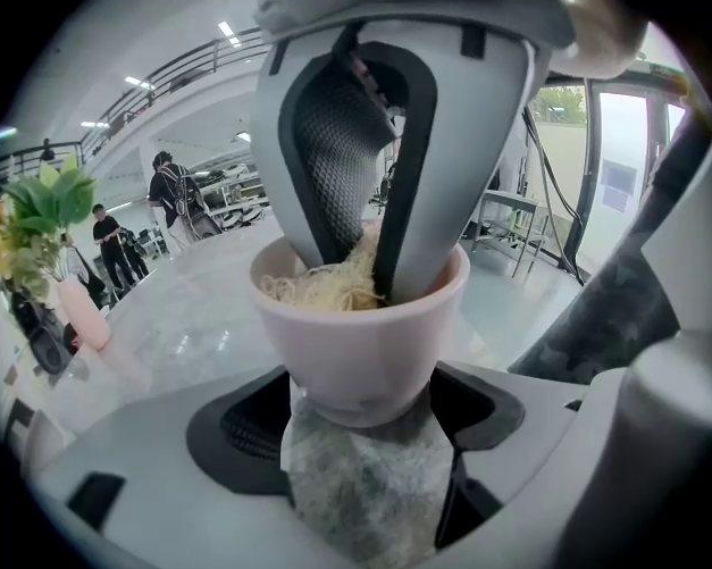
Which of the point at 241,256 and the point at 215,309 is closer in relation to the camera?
the point at 215,309

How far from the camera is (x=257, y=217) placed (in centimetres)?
254.6

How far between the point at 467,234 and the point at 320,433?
293.7 cm

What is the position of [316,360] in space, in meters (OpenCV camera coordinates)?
(-0.012, 0.023, 0.049)

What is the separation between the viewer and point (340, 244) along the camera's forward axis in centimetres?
8.1

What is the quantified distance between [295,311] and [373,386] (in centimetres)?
3.8

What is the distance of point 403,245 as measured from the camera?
60 millimetres

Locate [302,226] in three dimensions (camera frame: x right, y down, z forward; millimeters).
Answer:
(-23, -25, 71)

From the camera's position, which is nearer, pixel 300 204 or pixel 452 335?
pixel 300 204

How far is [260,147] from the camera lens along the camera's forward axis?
53 mm

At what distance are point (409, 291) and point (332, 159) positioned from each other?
69 millimetres

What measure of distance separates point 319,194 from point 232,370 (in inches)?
5.95

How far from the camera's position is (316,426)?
8.8 centimetres

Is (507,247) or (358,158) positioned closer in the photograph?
(358,158)

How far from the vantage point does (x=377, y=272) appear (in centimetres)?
7.3

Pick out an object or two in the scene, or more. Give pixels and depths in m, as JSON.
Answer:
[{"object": "pale pink cup", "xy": [360, 345], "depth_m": 0.043}, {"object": "straw-coloured scrubber", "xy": [331, 287], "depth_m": 0.057}]

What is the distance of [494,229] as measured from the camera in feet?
6.308

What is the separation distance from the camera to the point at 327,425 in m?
0.089
